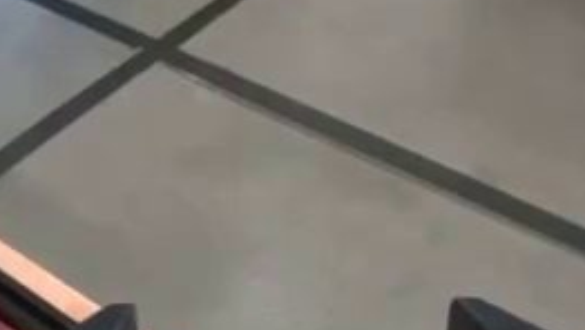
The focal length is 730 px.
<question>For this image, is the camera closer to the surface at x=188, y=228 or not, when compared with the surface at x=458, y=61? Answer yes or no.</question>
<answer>Yes.</answer>
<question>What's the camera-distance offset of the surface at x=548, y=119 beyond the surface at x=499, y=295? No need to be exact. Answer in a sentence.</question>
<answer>Seen from the camera, the surface at x=548, y=119 lies further off than the surface at x=499, y=295 by about 0.4m.</answer>
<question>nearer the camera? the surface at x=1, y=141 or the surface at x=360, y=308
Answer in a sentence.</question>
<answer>Of the two, the surface at x=1, y=141 and the surface at x=360, y=308, the one nearest the camera is the surface at x=360, y=308.</answer>
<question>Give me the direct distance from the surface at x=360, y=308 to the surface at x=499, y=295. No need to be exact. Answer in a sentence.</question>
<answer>A string stretched from the surface at x=360, y=308 to the surface at x=499, y=295 would measure 0.3m.</answer>
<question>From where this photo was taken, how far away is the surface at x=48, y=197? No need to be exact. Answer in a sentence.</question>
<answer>In this image, the depth of the surface at x=48, y=197 is roughly 1.7m.</answer>
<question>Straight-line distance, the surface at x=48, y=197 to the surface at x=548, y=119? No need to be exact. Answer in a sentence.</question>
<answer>The surface at x=48, y=197 and the surface at x=548, y=119 sit about 1.3m from each other.</answer>
